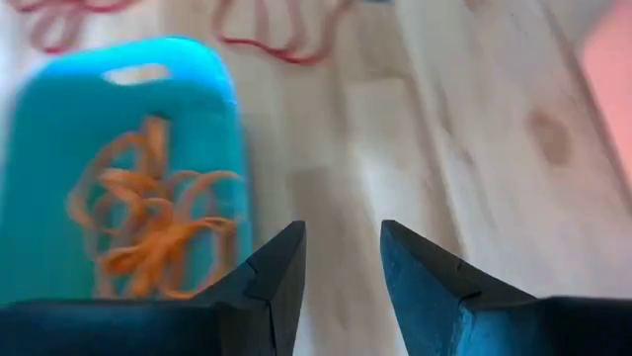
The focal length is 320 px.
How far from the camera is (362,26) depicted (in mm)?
212

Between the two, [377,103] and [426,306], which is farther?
[377,103]

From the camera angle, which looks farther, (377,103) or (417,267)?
(377,103)

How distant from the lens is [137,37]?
9.01 inches

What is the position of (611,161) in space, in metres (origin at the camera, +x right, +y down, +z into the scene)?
(0.160, -0.010, 0.173)

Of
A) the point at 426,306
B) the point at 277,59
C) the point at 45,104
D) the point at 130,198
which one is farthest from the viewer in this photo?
the point at 277,59

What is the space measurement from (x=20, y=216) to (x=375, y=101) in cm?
18.9

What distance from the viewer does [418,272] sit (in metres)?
0.076

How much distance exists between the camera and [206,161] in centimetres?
19.3

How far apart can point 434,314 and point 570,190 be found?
15.3 cm

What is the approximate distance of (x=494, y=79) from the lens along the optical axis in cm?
19.3

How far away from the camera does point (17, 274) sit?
5.40 inches

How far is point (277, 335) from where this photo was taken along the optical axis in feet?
0.206

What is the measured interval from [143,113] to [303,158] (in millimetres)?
100

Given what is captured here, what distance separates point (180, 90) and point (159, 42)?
1.31 inches

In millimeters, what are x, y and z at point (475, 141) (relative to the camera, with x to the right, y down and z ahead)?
(91, -22, 184)

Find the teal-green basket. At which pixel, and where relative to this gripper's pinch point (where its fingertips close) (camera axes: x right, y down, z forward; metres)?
[118, 168], offset (-0.129, -0.026, 0.080)

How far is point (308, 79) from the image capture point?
0.205 m
